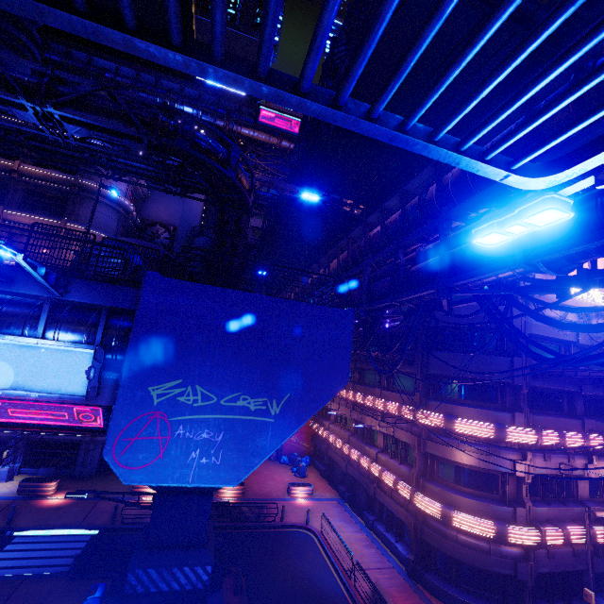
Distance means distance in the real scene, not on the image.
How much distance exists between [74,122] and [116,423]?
16114 mm

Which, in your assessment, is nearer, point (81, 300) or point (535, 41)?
point (535, 41)

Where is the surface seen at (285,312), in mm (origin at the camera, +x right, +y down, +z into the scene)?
(-582, 383, 10648)

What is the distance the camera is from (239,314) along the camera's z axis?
10.2 metres

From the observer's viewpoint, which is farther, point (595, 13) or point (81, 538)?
point (81, 538)

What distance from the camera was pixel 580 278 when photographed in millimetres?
7137

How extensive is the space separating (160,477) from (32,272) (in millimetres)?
6509

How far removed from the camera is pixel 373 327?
1441cm

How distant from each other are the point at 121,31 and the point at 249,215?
855 inches

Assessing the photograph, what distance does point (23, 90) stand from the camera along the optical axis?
14.0 meters

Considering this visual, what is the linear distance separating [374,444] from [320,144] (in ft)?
75.2

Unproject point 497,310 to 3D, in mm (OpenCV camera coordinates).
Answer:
(5466, 224, 8430)

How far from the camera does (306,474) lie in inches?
1264

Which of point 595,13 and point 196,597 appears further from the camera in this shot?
point 196,597

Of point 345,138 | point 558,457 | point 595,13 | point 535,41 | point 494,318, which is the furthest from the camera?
point 558,457

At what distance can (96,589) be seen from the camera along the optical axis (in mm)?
12602

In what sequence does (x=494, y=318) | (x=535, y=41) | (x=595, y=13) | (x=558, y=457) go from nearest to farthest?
(x=535, y=41), (x=595, y=13), (x=494, y=318), (x=558, y=457)

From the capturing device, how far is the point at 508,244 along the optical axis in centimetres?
736

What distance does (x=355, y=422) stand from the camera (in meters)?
28.3

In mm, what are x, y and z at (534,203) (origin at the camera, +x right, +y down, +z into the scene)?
(1771, -751, 2299)

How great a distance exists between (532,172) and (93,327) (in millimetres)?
10950

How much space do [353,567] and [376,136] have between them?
2336 centimetres

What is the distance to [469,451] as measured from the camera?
16.8 metres
